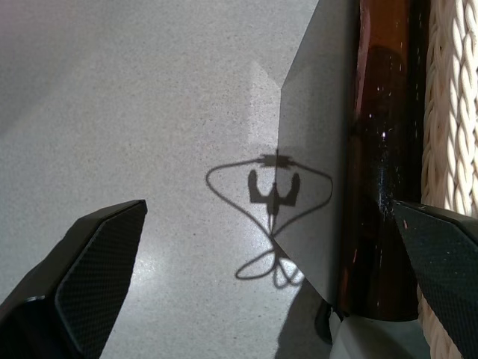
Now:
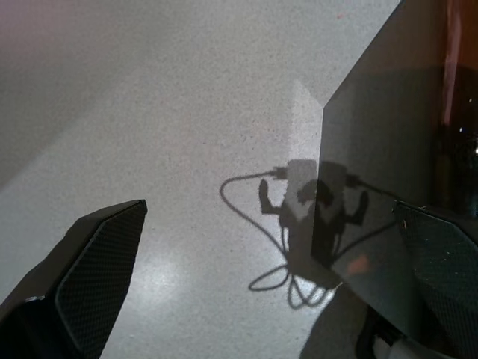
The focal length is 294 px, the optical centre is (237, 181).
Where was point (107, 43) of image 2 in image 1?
[61, 25]
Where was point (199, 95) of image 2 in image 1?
[158, 79]
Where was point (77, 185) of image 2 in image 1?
[36, 174]
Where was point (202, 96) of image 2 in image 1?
[160, 80]
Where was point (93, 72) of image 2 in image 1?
[47, 57]
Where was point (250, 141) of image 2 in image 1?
[210, 125]
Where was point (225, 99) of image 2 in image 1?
[183, 83]
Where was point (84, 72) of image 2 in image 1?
[37, 56]
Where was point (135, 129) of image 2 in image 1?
[94, 116]
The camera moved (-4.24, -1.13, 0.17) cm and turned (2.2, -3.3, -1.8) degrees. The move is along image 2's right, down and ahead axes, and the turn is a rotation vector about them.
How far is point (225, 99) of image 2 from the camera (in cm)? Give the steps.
Match in image 1: (183, 83)
Lens distortion: small
Corrected for the turn = (183, 83) rotated by (-2.2, 3.3, 1.8) degrees = (204, 95)
Parallax in x = 204 - 225 = -21 px
Pixels from centre = 204 - 237 = -33 px
Depth = (focal length × move right - pixels from centre × move ahead) / parallax = (294 × (-4.24) - (-33) × 0.17) / (-21) = (-1246.56 - (-5.61)) / (-21) = -1240.95 / (-21) = 59.1 cm
